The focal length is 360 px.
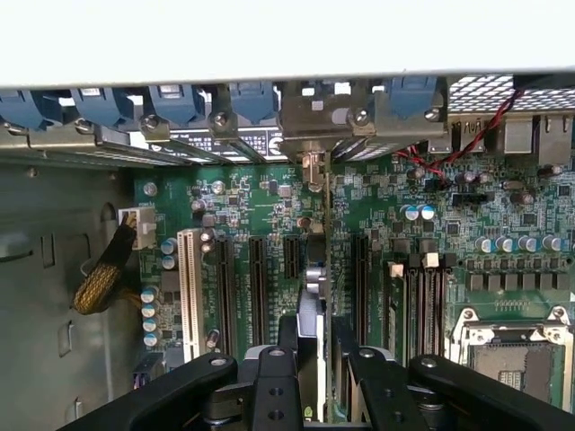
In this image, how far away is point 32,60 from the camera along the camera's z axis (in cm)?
6.0

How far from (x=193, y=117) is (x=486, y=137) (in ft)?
0.552

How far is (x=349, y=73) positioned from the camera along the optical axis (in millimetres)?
60

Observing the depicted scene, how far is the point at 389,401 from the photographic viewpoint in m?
0.078

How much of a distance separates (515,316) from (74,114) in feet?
0.822

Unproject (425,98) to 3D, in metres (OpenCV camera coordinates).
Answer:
(0.035, -0.031, 0.089)

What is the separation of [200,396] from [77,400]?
0.118 metres

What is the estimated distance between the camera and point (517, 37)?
0.059 metres

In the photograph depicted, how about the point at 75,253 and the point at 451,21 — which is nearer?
the point at 451,21

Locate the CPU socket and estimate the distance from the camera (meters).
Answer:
[507, 345], 0.216 meters

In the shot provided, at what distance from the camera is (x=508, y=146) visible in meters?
0.181

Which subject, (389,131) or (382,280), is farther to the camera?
(382,280)

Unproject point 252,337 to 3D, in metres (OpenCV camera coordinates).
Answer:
(-0.021, 0.073, 0.220)

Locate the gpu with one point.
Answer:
(322, 296)

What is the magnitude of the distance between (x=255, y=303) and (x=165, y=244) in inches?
2.55

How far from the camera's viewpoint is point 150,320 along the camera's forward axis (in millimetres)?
215

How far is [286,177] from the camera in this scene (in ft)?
0.696

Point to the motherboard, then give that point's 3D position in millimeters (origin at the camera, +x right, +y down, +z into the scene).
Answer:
(269, 215), at (-10, -2, 214)

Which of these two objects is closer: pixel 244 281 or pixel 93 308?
pixel 93 308

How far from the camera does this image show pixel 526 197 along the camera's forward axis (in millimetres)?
202
